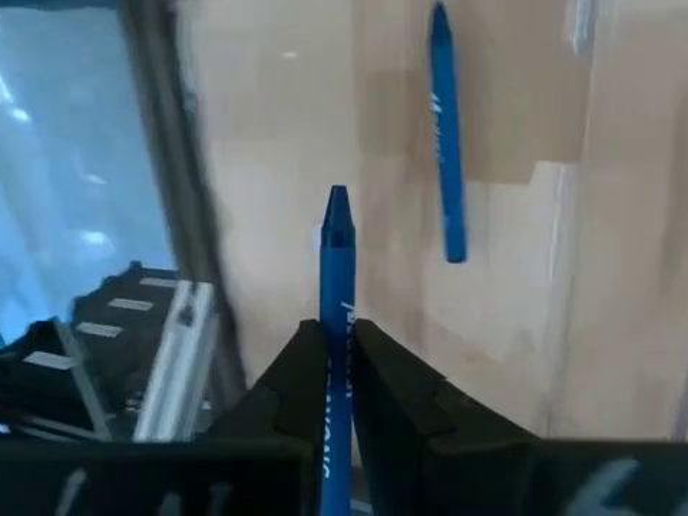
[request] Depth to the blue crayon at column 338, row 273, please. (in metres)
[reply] It's 0.096 metres away.
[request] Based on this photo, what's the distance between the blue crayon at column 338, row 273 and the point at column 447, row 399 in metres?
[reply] Around 0.036 metres, point to point.
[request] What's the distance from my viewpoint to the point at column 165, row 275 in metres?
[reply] 0.240 metres from the camera.
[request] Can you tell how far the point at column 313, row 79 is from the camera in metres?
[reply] Maybe 0.171 metres.
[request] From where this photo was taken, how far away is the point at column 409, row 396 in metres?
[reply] Looks like 0.071 metres.
